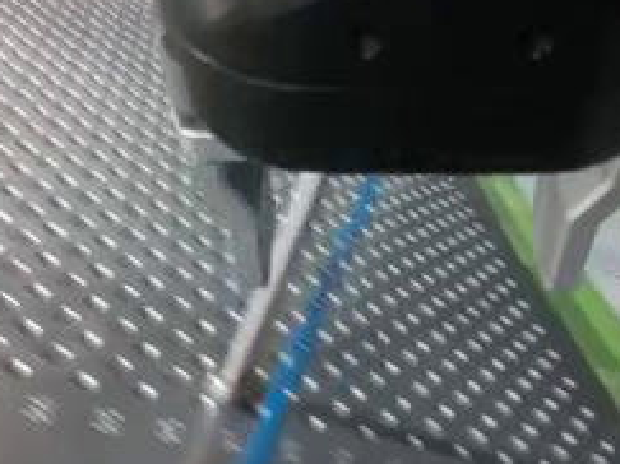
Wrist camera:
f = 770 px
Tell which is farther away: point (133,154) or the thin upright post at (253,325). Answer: point (133,154)
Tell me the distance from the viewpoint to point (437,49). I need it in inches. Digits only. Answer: 3.2
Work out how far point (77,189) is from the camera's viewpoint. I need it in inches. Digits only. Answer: 13.6
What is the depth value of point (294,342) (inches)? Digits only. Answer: 12.2
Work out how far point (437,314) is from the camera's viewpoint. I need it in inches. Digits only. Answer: 14.7
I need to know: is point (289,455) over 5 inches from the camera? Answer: Yes
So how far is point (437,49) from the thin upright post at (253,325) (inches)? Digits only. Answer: 7.4
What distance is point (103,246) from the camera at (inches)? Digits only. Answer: 12.7
